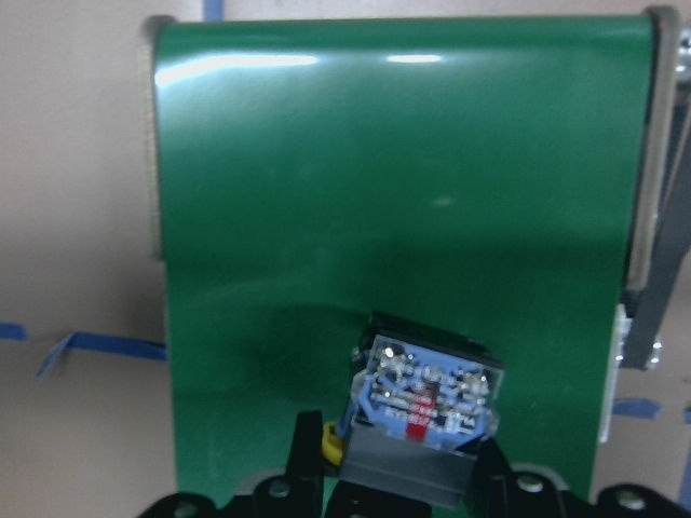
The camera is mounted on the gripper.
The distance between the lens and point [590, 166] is 14.7 centimetres.
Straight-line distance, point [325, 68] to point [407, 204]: 4.9 centimetres.
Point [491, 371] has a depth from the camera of 13.2 centimetres.
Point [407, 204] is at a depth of 15.8 centimetres.
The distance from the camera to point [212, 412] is 18.4 centimetres.
